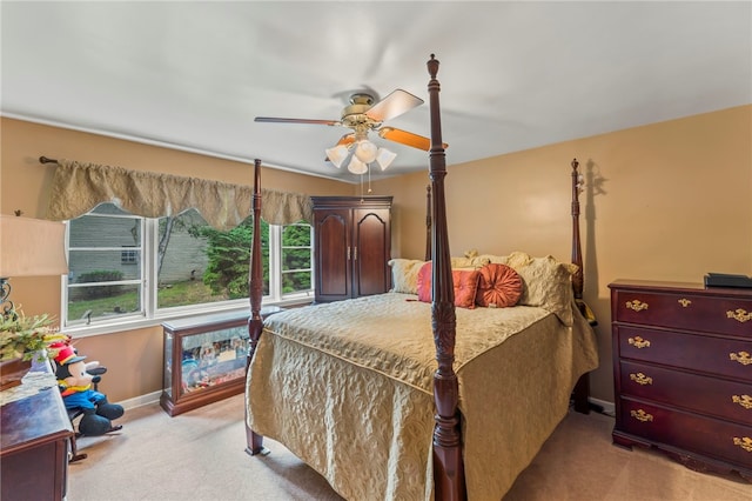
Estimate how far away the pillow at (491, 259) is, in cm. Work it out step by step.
Endpoints: (471, 262), (506, 257)
Actual size ≈ 32.5 cm
Apparent size = sqrt((506 - 471)^2 + (262 - 257)^2) = 35 px
Focal length ≈ 310 px
Depth = focal length * actual size / apparent size = 310 * 32.5 / 35 = 287.9 cm
